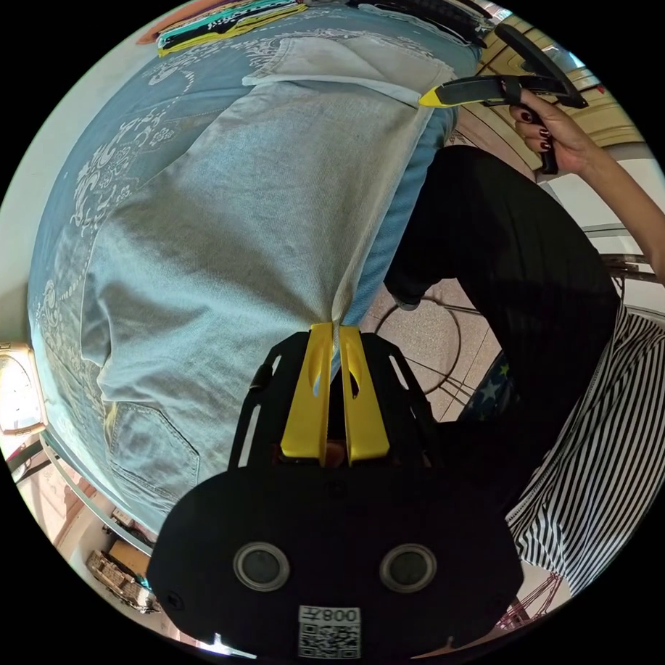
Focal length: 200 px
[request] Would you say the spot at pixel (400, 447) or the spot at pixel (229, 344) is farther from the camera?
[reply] The spot at pixel (229, 344) is more distant.
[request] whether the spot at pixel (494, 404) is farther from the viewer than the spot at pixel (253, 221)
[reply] yes
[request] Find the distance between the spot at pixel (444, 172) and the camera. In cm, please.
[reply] Roughly 23.5 cm.
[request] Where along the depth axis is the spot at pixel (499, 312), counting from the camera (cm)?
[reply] Roughly 26.5 cm.
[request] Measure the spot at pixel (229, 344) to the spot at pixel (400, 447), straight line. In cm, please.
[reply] Around 22.4 cm.
